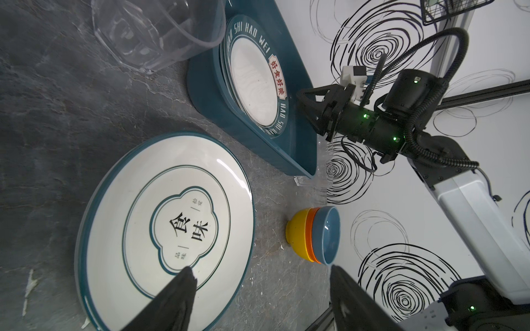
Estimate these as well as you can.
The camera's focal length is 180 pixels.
How far to the left or right of where the gripper is pointing is the plate at (163,229) in cm?

Left: 10 cm

Along the approach vector, what's the offset from the TCP to the plate at (163,229) in cm?

8 cm

